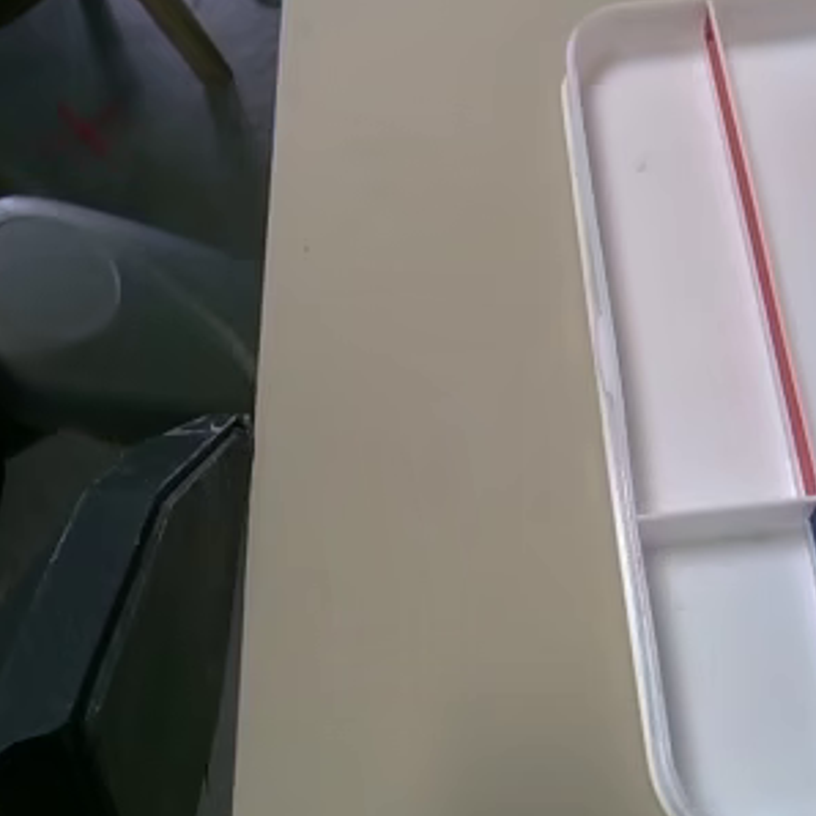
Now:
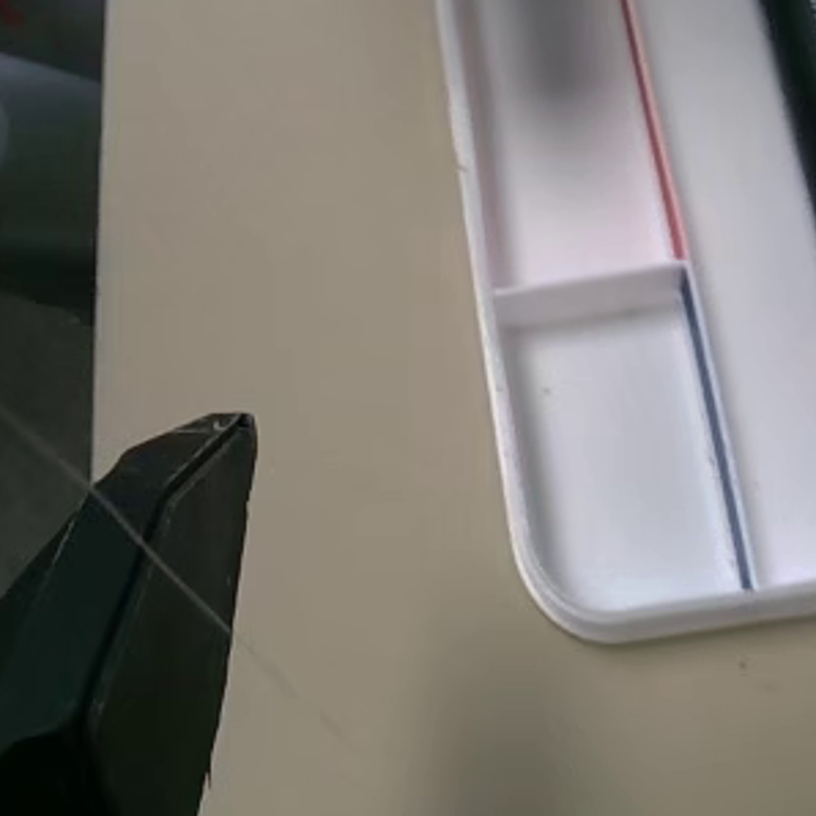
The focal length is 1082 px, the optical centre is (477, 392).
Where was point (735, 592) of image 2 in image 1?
out of view
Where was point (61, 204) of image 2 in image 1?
[171, 360]
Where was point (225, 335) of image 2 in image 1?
[373, 535]
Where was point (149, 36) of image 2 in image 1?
[307, 244]
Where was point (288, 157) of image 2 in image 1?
[436, 367]
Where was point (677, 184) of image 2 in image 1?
[805, 417]
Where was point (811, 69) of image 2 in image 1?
out of view
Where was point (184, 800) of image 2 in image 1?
on the gripper
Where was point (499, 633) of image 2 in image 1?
out of view
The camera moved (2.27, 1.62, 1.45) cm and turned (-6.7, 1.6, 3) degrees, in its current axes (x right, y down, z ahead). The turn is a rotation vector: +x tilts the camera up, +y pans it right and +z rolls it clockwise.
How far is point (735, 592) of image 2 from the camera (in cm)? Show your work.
Match in image 1: out of view, so can't triangulate
Estimated depth ≈ 17.8 cm
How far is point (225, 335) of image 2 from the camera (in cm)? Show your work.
Match in image 1: (373, 535)
Lens distortion: small
With the camera's turn undone = (373, 535) rotated by (6.7, -1.6, -3) degrees = (348, 414)
Parallax in x = 348 - 225 = 123 px
Pixels from centre = 348 - 477 = -129 px
Depth = (focal length × move right - pixels from centre × move ahead) / parallax = (1082 × 2.27 - (-129) × 1.45) / 123 = (2456.14 - (-187.05)) / 123 = 2643.19 / 123 = 21.5 cm
